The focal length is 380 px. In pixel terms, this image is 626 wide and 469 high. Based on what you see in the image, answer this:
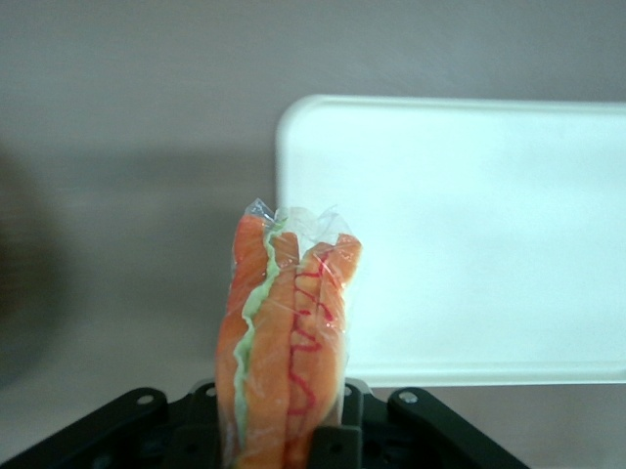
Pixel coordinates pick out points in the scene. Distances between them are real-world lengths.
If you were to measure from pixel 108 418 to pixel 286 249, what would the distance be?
0.245 ft

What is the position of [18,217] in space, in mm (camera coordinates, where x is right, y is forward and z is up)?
(-249, 315, 19)

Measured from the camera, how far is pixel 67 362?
1.180ft

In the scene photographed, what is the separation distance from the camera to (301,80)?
29.4cm

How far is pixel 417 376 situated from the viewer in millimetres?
376

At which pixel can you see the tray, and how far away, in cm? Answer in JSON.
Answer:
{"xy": [469, 245], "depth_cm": 34.1}

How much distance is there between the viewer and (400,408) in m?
0.106

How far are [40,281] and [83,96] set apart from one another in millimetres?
167

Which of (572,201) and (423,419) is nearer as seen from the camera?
(423,419)

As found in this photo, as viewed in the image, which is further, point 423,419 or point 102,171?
point 102,171

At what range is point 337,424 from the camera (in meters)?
0.096

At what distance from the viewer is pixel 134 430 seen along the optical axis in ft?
0.332

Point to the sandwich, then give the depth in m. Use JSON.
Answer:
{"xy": [290, 332], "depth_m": 0.108}

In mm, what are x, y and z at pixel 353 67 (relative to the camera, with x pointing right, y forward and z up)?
(29, 293, 133)

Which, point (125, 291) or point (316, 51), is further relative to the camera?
point (125, 291)

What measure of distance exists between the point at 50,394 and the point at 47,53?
0.310m

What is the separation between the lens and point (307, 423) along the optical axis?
93 millimetres

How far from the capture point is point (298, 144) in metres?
0.306

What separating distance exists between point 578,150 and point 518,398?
0.829 feet
